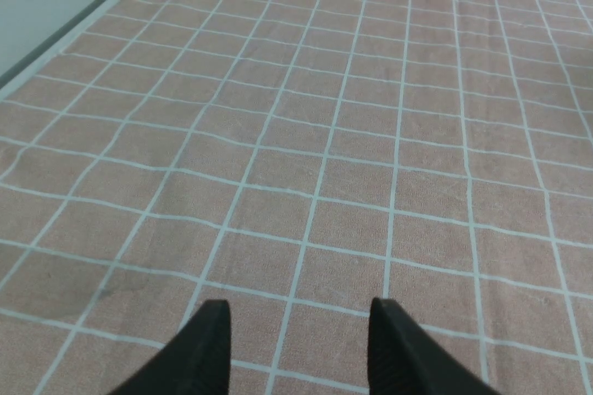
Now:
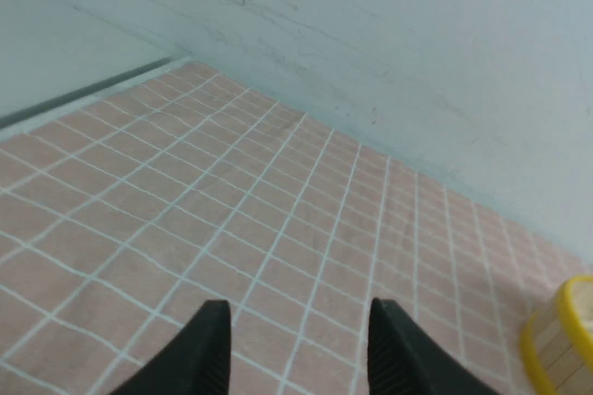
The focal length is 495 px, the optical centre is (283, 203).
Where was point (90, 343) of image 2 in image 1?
[190, 227]
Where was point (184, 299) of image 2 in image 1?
[266, 164]
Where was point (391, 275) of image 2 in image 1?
[482, 81]
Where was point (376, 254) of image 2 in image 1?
[460, 64]
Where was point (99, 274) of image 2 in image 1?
[177, 164]
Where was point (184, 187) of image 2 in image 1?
[231, 59]
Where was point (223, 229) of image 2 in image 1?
[285, 89]
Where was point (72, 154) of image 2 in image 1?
[112, 60]
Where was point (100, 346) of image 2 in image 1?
[200, 227]
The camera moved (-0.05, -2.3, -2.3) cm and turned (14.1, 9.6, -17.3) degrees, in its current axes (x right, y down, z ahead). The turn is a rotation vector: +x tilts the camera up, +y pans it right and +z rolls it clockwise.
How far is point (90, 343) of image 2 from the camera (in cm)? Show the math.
Same point in image 1: (190, 227)
Lens distortion: small
Corrected for the turn = (190, 227) rotated by (-14.1, -9.6, 17.3) degrees = (74, 311)
Shift in y = 311 - 343 = -32 px
Pixels from centre = 311 - 203 = 108 px
Depth = (focal length * move down - pixels from centre * move ahead) / shift = (495 * (-2.3) - 108 * (-2.3)) / (-32) = (-1138.5 - (-248.4)) / (-32) = -890.1 / (-32) = 27.8 cm
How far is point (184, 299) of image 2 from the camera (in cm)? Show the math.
Same point in image 1: (266, 164)
Lens distortion: small
Corrected for the turn = (266, 164) rotated by (-14.1, -9.6, 17.3) degrees = (176, 269)
Shift in y = 269 - 299 = -30 px
Pixels from centre = 269 - 203 = 66 px
Depth = (focal length * move down - pixels from centre * move ahead) / shift = (495 * (-2.3) - 66 * (-2.3)) / (-30) = (-1138.5 - (-151.8)) / (-30) = -986.7 / (-30) = 32.9 cm
